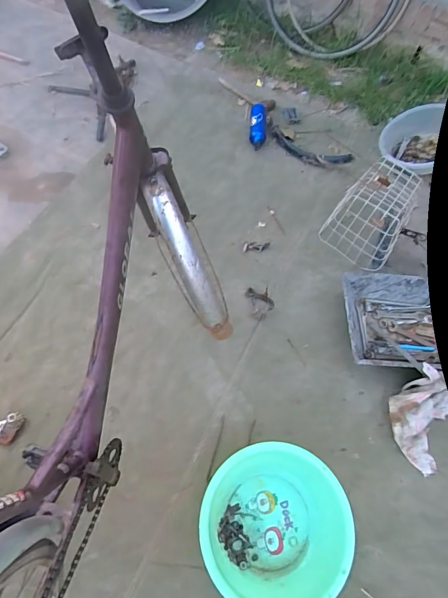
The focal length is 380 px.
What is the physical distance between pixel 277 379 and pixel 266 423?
13.2 centimetres

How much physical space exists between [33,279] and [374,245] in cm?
112.4

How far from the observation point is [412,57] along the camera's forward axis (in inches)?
64.07

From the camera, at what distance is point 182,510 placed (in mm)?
990

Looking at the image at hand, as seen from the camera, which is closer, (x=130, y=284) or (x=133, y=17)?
(x=130, y=284)

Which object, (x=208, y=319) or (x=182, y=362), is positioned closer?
(x=208, y=319)

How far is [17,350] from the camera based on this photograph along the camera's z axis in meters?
1.16

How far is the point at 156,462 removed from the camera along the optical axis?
1030 mm

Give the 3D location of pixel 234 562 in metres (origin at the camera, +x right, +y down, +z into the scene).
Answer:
(0.025, 0.631, 0.923)

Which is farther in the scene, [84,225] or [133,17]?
[133,17]

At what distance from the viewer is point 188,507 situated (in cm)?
99.3

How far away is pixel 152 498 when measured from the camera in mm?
1001

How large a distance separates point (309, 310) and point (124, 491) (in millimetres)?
750

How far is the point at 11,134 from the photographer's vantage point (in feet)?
4.99

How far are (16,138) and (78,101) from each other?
0.972ft

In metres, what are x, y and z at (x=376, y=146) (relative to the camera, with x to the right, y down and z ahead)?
(0.590, -0.592, 1.491)

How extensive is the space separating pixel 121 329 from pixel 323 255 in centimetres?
73.0

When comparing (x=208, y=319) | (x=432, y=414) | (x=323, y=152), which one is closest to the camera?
(x=208, y=319)

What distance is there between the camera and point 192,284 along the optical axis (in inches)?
28.77

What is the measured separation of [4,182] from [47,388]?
0.81 meters

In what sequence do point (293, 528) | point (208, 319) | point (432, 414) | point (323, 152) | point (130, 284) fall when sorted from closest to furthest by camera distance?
point (208, 319)
point (293, 528)
point (432, 414)
point (130, 284)
point (323, 152)

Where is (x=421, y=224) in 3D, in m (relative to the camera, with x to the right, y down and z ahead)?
(0.724, -0.272, 1.406)

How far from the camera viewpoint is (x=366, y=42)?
1638 mm
